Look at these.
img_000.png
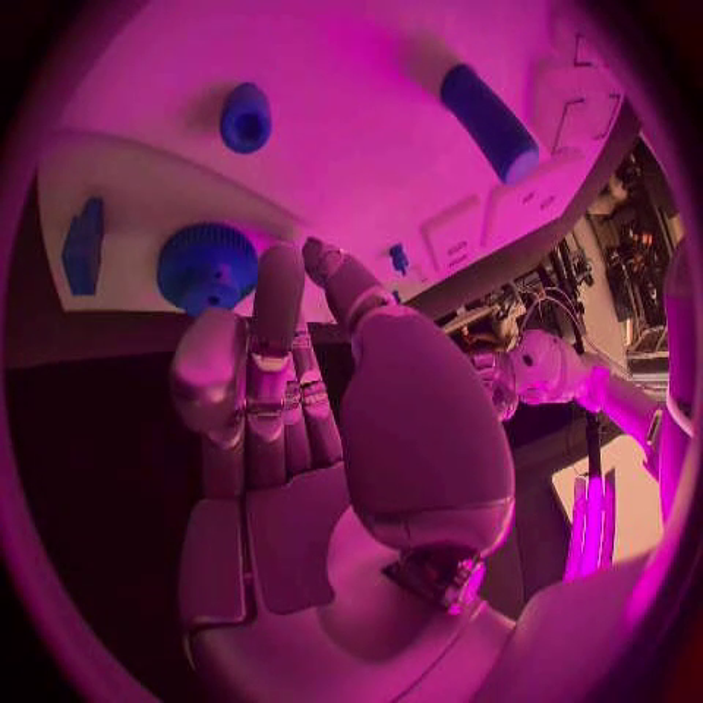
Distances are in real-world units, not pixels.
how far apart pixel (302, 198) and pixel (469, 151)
10.1 cm
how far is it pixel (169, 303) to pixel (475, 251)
31.4 cm
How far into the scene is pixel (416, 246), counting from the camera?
16.7 cm
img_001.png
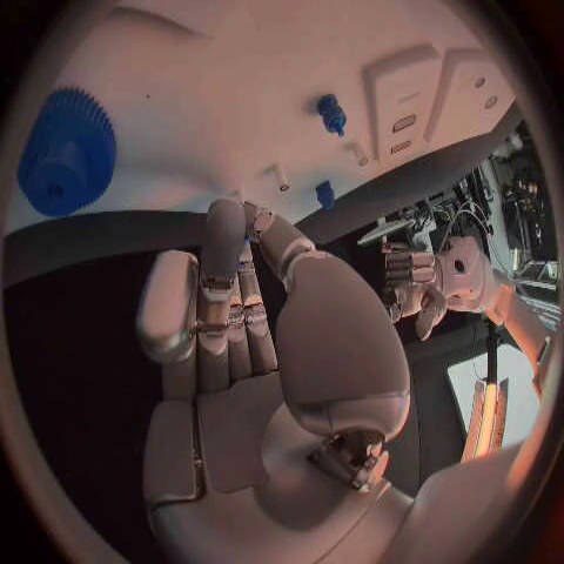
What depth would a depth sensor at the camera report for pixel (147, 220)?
12.1 cm
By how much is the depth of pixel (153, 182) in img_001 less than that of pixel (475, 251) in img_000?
12.4 cm
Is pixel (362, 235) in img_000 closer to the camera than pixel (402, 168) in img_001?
yes
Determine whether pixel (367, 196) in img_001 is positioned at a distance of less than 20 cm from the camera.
no
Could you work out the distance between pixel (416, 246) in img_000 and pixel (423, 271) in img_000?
5.5 cm
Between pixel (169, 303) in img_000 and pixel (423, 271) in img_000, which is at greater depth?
pixel (423, 271) in img_000
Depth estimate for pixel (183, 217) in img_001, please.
14.9 cm
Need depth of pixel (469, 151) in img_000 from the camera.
8.0 cm
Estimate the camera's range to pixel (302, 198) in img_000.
7.9 cm
